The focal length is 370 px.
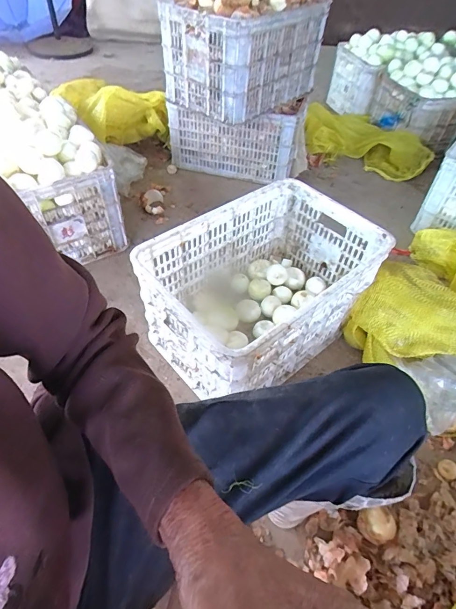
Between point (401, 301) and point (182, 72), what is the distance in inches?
40.47

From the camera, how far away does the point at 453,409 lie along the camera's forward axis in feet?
2.566

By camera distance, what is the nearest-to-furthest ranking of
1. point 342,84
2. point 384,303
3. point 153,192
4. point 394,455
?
point 394,455 < point 384,303 < point 153,192 < point 342,84

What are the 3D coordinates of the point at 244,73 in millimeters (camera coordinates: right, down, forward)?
(49, -706, 1133)

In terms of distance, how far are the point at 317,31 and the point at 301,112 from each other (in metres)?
0.253

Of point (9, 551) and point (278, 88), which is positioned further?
point (278, 88)

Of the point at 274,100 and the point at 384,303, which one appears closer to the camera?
the point at 384,303

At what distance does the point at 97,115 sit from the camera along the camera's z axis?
4.771 ft

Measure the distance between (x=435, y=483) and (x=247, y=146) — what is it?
3.983 feet

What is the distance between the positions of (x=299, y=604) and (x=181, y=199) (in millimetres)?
1392

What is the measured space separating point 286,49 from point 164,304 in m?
0.993

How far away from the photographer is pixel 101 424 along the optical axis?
27.0 cm

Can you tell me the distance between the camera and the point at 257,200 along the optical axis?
97.1cm

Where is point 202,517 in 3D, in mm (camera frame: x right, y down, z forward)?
(-14, 114, 199)

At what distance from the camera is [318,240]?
3.366ft

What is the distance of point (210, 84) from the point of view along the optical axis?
120.2 centimetres

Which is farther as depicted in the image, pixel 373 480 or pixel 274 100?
pixel 274 100

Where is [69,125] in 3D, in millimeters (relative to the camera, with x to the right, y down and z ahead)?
(-485, -546, 1133)

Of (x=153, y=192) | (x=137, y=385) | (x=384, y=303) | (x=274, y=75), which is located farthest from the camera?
(x=153, y=192)

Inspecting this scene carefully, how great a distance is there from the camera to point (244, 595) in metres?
0.162

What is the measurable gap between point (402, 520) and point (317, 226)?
27.41 inches

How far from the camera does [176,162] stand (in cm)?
154.4

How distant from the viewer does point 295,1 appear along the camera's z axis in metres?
1.173
